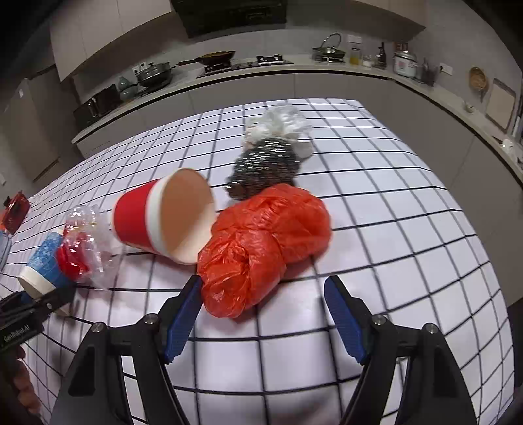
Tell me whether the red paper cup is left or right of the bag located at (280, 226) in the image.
left

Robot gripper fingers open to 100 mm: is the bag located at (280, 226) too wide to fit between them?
no

